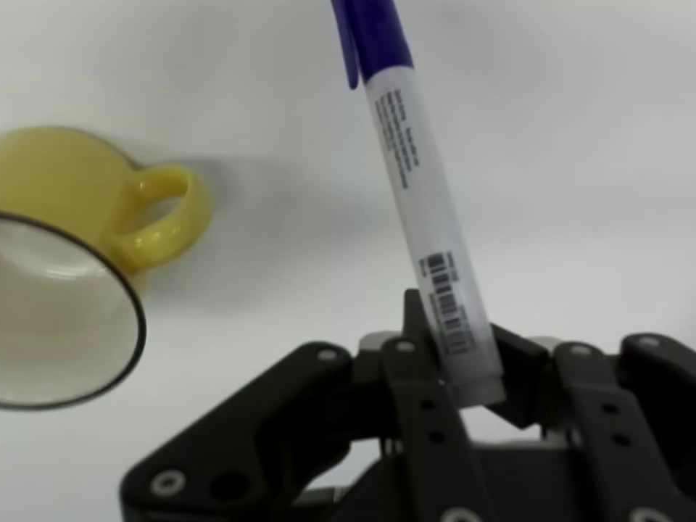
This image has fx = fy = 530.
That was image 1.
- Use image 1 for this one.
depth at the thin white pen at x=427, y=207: 13.9 centimeters
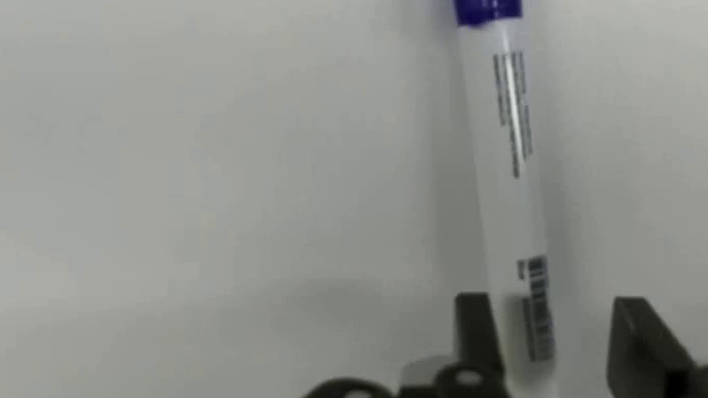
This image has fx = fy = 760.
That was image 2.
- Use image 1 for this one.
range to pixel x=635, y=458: 8.3 centimeters
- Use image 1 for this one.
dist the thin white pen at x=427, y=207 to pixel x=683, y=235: 28.5 centimeters
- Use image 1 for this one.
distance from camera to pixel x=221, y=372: 35.4 centimeters
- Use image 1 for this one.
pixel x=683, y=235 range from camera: 34.7 centimeters
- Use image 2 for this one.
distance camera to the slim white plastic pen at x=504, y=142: 17.9 centimeters
